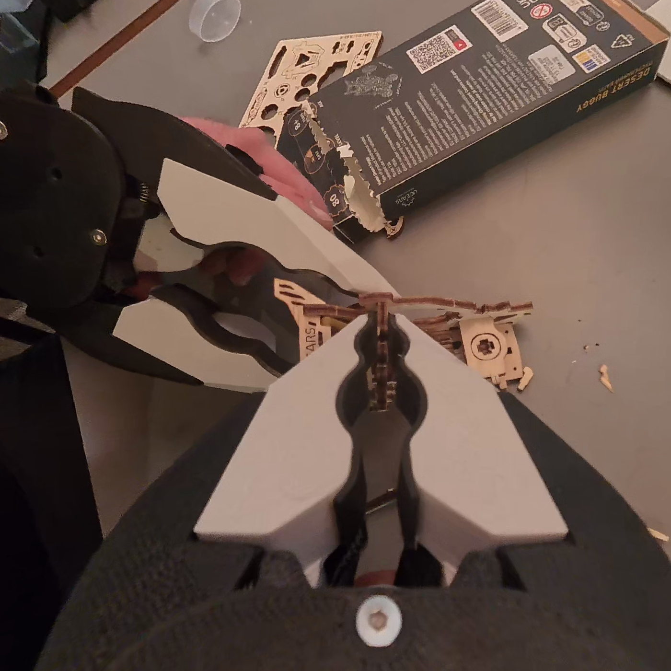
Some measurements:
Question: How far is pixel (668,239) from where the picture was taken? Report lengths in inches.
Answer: 6.3 in

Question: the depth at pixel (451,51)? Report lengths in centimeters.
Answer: 21.7 cm

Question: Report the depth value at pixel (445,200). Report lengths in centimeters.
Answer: 21.6 cm

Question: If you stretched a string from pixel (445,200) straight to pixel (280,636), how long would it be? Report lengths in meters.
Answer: 0.216 m

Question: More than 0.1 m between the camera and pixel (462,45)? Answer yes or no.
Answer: yes

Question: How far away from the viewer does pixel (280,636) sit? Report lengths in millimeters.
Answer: 47 mm

